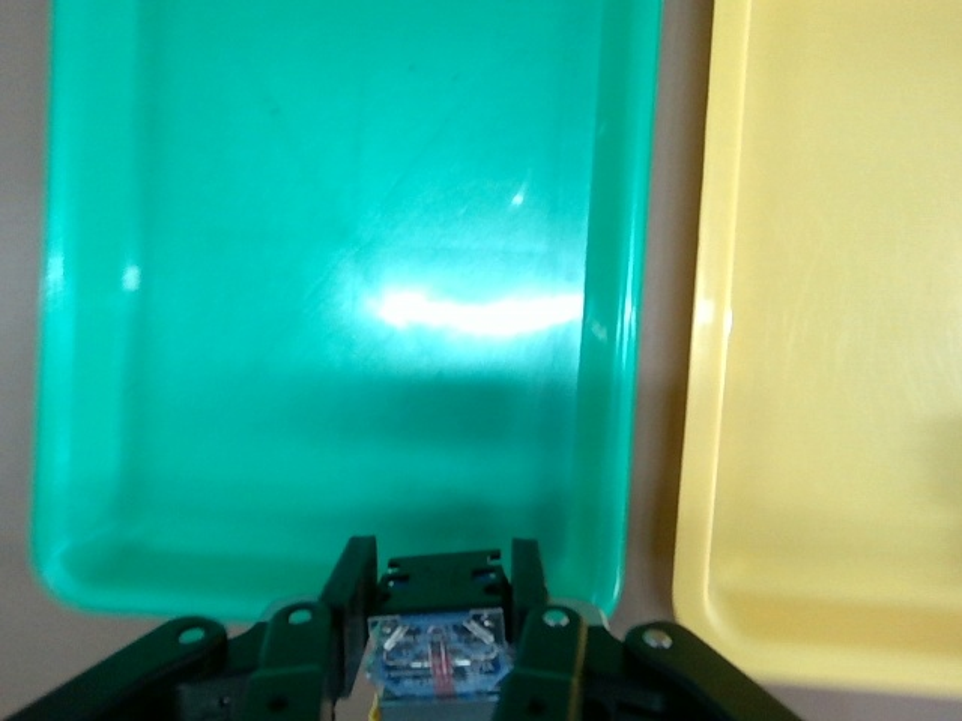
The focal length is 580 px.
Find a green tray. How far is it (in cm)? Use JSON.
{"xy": [331, 301], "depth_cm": 26.2}
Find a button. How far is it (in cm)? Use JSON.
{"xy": [439, 654], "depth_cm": 13.7}
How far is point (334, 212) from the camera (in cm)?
26.1
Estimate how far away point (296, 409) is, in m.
0.264
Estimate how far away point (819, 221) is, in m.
0.256
